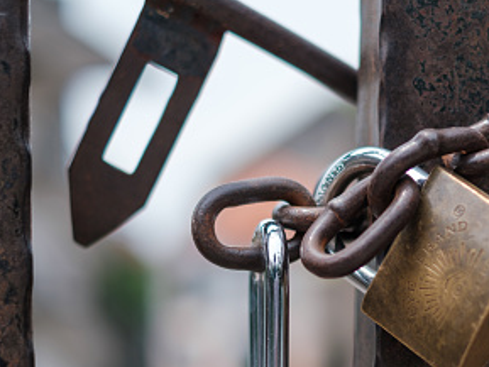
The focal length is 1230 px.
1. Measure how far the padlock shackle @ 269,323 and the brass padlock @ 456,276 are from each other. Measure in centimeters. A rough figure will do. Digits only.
7
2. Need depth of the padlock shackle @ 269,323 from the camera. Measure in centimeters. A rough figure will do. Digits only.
39
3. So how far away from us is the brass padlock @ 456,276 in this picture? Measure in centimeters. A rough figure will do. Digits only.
36
